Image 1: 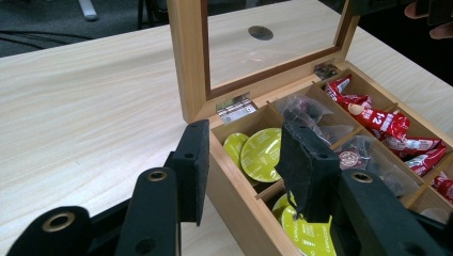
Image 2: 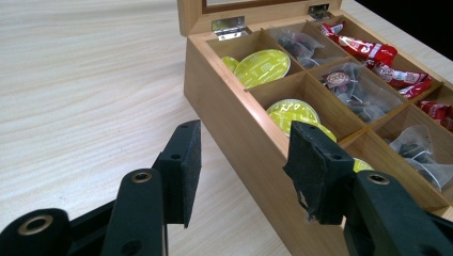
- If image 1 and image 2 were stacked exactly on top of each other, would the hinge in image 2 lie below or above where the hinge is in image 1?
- Above
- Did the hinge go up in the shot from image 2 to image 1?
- No
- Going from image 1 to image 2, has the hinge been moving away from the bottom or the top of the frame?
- The bottom
